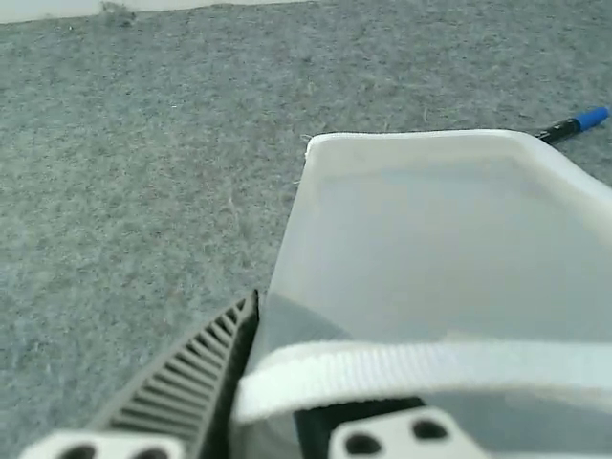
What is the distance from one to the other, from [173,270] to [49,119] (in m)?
0.164

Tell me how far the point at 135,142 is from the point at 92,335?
0.132 metres

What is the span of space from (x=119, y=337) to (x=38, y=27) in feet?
1.034

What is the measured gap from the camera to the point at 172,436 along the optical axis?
0.066 meters

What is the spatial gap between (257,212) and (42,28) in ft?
0.944

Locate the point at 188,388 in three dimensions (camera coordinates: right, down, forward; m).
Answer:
(-0.020, 0.027, 0.076)

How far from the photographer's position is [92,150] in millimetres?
282

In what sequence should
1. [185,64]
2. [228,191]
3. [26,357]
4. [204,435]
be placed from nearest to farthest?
1. [204,435]
2. [26,357]
3. [228,191]
4. [185,64]

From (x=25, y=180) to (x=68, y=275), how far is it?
0.282 feet

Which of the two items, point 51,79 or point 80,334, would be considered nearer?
point 80,334

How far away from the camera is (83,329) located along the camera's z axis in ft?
0.694

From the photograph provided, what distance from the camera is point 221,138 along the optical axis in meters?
0.282

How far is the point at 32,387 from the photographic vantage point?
195mm

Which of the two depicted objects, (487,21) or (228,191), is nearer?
(228,191)

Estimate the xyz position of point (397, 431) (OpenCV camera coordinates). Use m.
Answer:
(0.013, 0.029, 0.063)

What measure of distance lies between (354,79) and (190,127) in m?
0.119

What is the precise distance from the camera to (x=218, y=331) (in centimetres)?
9.2

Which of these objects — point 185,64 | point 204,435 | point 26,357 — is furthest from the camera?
point 185,64

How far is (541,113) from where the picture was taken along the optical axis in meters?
0.279

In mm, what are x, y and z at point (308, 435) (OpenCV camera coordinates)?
(1, 34, 73)

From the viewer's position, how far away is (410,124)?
28.3cm

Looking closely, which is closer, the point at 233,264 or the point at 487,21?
the point at 233,264

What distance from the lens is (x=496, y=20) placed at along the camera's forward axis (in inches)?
13.36
